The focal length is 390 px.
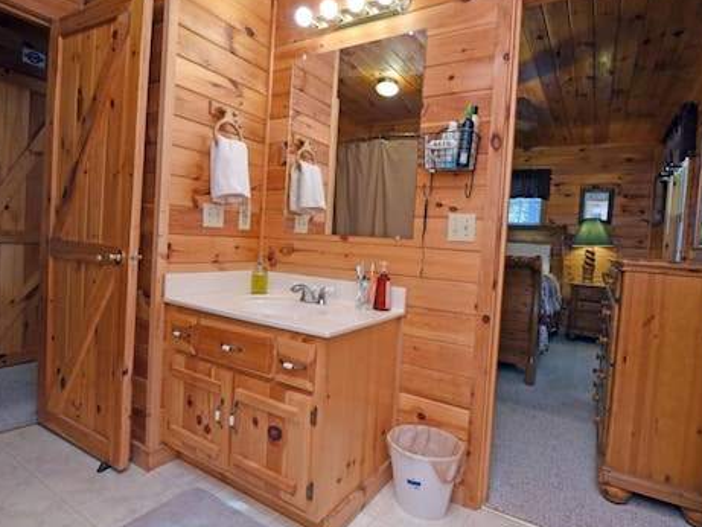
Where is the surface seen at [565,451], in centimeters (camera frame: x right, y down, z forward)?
(119, 104, 209)

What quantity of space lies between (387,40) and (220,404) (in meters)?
1.81

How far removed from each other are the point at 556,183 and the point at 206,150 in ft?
15.6

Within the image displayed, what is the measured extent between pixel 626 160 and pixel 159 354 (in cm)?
548

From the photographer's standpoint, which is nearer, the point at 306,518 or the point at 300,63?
the point at 306,518

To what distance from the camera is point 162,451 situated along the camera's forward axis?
6.26 feet

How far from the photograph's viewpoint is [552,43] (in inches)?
103

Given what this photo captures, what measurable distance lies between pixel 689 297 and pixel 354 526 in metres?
1.63

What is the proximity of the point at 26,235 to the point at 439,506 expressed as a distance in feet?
11.4

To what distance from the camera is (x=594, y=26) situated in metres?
2.40

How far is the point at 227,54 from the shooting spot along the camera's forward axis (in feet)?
6.54

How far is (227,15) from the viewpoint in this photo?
1.97m

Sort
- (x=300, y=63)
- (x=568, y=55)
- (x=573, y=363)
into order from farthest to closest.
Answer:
(x=573, y=363)
(x=568, y=55)
(x=300, y=63)

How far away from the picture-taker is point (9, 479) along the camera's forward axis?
5.87ft

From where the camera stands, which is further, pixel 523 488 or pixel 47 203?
pixel 47 203

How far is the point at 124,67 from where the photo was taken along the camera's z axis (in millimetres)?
1806

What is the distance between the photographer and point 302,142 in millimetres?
2135

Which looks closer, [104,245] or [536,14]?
[104,245]

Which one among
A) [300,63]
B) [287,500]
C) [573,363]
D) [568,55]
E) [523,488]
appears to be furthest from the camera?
[573,363]

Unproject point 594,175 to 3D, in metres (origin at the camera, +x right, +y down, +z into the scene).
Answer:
(3.22, -1.16, 4.87)

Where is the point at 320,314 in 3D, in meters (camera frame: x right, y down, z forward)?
(-0.12, 0.21, 1.66)

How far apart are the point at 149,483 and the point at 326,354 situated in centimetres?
109

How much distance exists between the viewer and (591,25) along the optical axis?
2383mm
